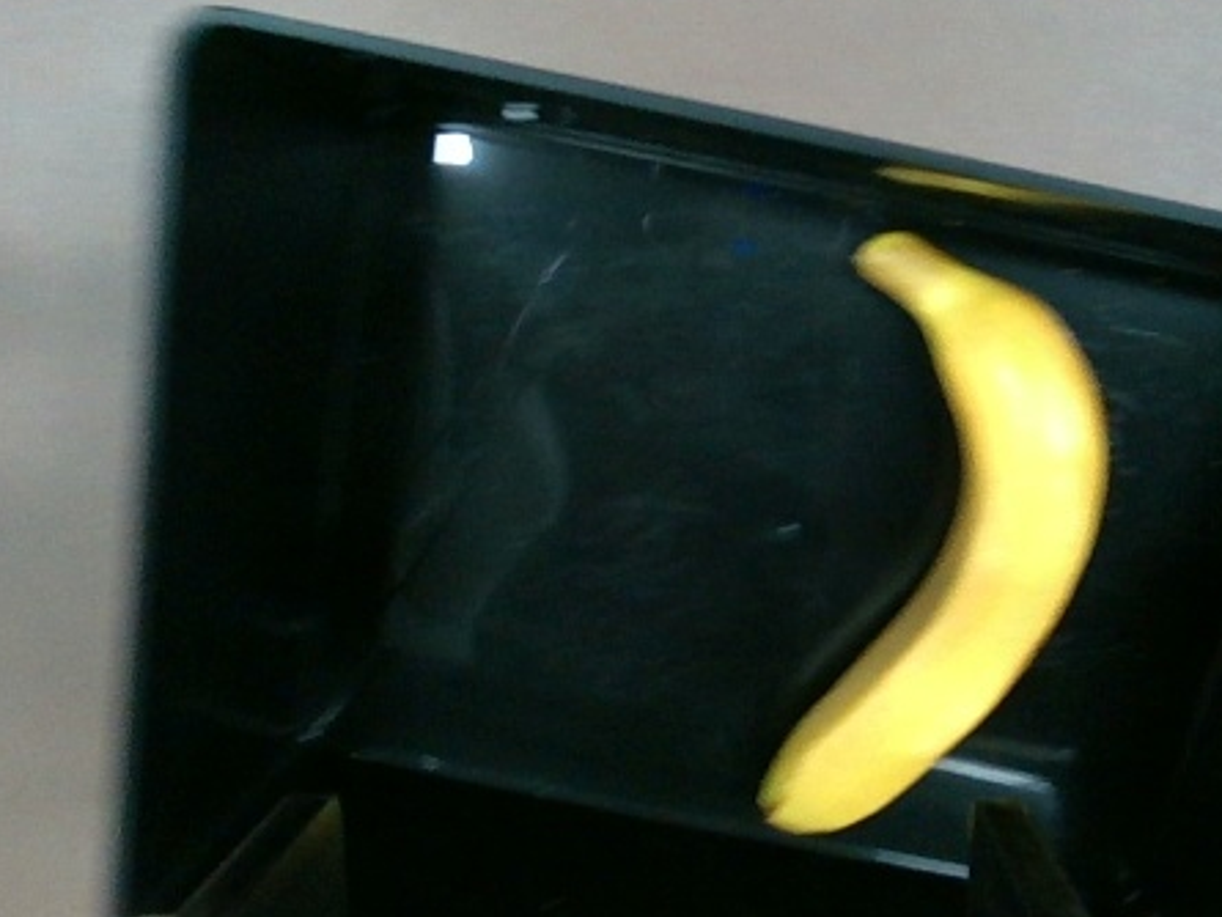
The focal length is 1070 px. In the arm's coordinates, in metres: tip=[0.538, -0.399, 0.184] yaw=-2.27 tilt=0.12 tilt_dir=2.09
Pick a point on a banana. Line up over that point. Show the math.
Banana: at (1006, 525)
Spot straight below the gripper: (714, 530)
Error right in the image ≈ 0.085 m
Error up in the image ≈ 0.012 m
Image right, in the arm's axes = (cos(yaw), sin(yaw)) = (cos(-2.27), sin(-2.27)) = (-0.644, -0.765)
Image up, in the arm's axes = (-sin(yaw), cos(yaw)) = (0.765, -0.644)
Move = error right × image right + error up × image up = 0.085 × (-0.644, -0.765) + 0.012 × (0.765, -0.644) = (-0.046, -0.073) m
Target = tip + move = (0.538, -0.399) + (-0.046, -0.073) = (0.492, -0.472) m
Length of the move = √((-0.046)² + (-0.073)²) = 0.086 m
Already lined up (within 0.02 m)? 0.086 ≥ 0.02, so no
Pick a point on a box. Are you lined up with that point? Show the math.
Box: at (248, 470)
Spot straight below the gripper: (714, 530)
Error right in the image ≈ -0.125 m
Error up in the image ≈ 0.034 m
Image right, in the arm's axes = (cos(yaw), sin(yaw)) = (cos(-2.27), sin(-2.27)) = (-0.644, -0.765)
Image up, in the arm's axes = (-sin(yaw), cos(yaw)) = (0.765, -0.644)
Move = error right × image right + error up × image up = -0.125 × (-0.644, -0.765) + 0.034 × (0.765, -0.644) = (0.107, 0.074) m
Target = tip + move = (0.538, -0.399) + (0.107, 0.074) = (0.645, -0.325) m
Length of the move = √(0.107² + 0.074²) = 0.130 m
Lined up (within 0.02 m)? 0.130 ≥ 0.02, so no
